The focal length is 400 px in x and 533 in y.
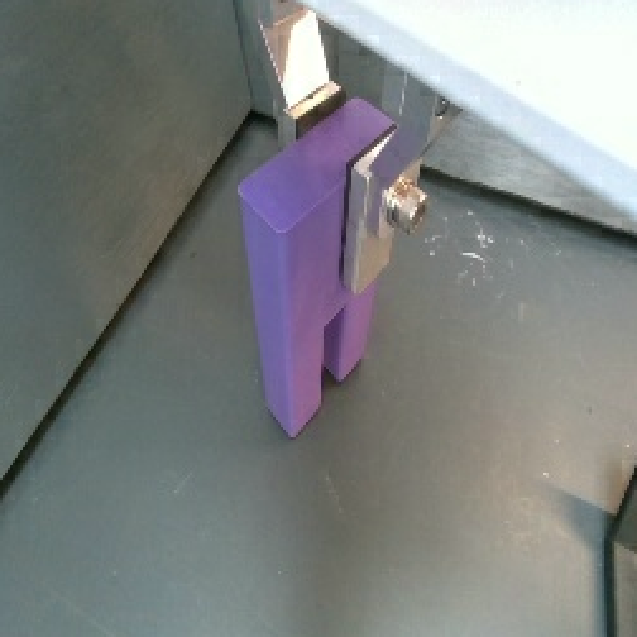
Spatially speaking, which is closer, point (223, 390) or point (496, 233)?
point (223, 390)

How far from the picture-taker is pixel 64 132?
0.202 meters

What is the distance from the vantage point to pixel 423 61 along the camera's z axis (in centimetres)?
7.0

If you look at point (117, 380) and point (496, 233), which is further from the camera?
point (496, 233)

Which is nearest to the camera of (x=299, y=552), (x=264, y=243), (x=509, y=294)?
(x=264, y=243)

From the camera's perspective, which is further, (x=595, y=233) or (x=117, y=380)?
(x=595, y=233)

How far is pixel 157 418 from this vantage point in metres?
0.194

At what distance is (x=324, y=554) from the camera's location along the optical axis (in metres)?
0.167

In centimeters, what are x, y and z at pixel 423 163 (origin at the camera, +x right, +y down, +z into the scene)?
(7.1, -7.9, 26.9)

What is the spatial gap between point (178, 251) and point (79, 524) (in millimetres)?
125

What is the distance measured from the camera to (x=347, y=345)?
202 millimetres

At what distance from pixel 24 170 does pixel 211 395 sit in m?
0.122

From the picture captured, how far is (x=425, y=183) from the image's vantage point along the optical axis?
275mm

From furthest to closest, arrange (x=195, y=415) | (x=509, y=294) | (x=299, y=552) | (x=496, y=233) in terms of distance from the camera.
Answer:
(x=496, y=233) > (x=509, y=294) > (x=195, y=415) > (x=299, y=552)

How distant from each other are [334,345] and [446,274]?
3.24 inches

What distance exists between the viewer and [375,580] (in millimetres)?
162

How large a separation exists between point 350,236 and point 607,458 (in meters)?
0.151

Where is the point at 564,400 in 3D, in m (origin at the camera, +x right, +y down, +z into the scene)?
(0.125, 0.031, 0.201)

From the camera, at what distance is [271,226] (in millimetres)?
125

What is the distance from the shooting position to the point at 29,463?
0.182 metres

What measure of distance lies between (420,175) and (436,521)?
17.8 cm

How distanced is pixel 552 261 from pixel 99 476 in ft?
0.870

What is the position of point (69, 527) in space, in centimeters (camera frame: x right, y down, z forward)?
(-10.9, 6.9, 17.0)
